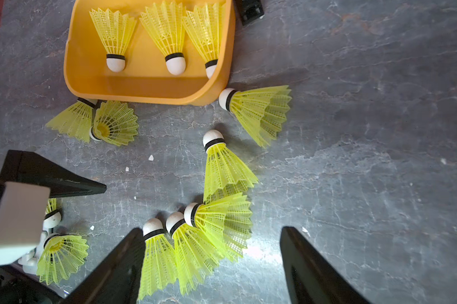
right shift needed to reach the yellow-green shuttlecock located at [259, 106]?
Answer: Yes
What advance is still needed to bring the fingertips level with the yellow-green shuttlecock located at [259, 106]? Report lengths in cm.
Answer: 11 cm
